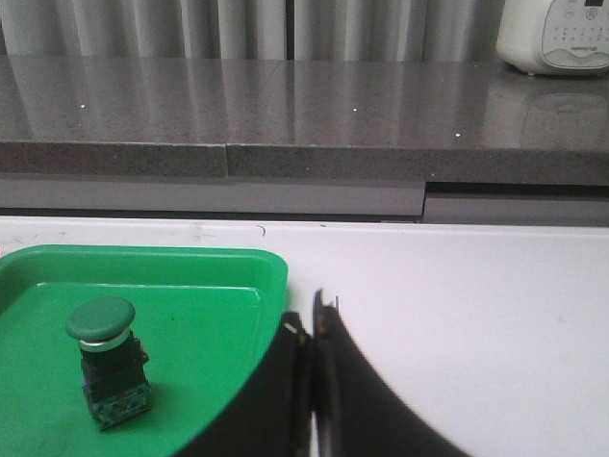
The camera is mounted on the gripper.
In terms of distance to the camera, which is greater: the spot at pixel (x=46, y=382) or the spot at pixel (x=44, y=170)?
The spot at pixel (x=44, y=170)

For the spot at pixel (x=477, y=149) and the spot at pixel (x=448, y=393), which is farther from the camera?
The spot at pixel (x=477, y=149)

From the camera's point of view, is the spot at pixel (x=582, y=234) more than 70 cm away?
No

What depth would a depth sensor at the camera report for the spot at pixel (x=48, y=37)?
109.8 cm

